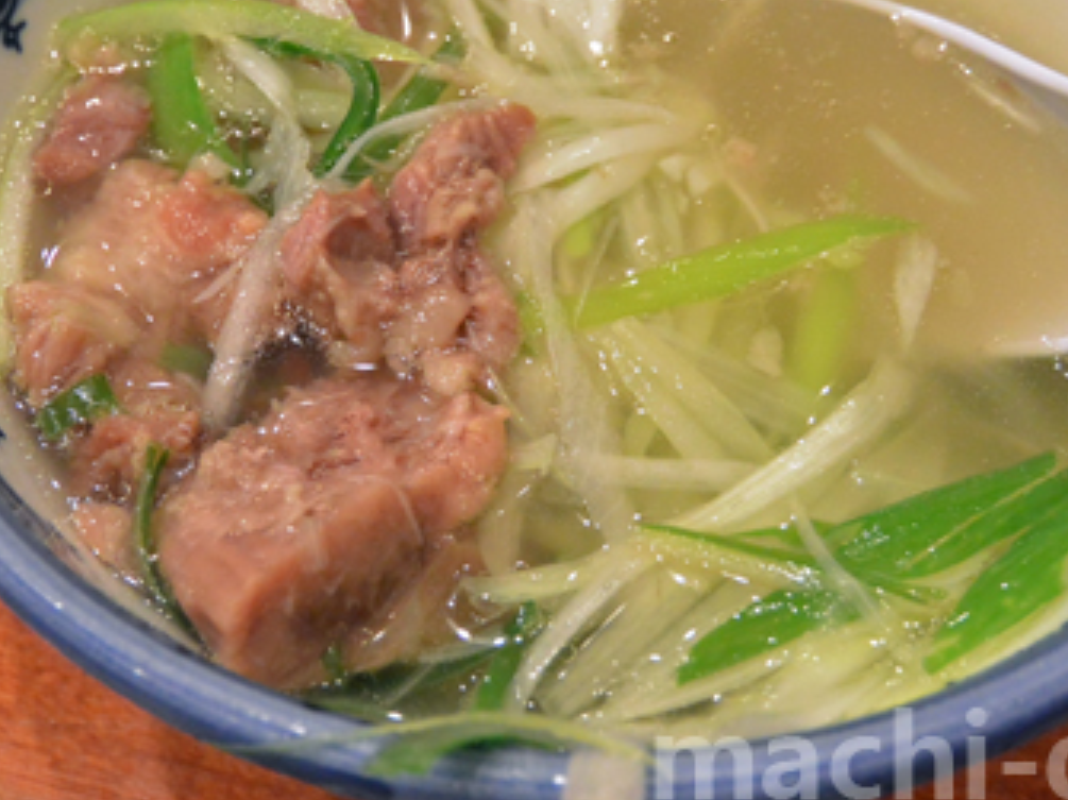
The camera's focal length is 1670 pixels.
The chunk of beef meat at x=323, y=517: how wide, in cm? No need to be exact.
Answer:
2
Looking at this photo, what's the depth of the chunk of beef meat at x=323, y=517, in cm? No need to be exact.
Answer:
13
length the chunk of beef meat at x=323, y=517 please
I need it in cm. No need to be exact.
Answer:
3
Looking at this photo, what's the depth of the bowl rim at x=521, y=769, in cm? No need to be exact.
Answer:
11
